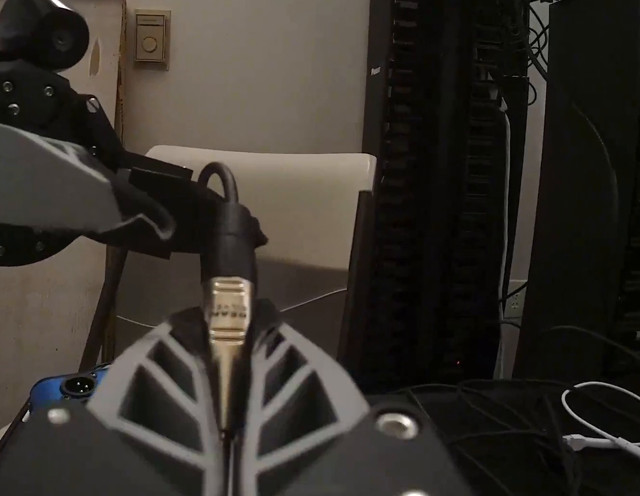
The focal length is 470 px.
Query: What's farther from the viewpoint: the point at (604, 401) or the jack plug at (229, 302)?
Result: The point at (604, 401)
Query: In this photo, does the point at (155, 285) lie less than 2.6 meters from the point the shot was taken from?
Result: Yep
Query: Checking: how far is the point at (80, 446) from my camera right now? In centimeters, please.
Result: About 6.7 centimeters
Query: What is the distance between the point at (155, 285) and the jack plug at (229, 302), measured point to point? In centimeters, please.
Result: About 109.5 centimeters
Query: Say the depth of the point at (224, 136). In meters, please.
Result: About 1.113 meters
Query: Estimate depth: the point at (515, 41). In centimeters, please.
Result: About 111.6 centimeters
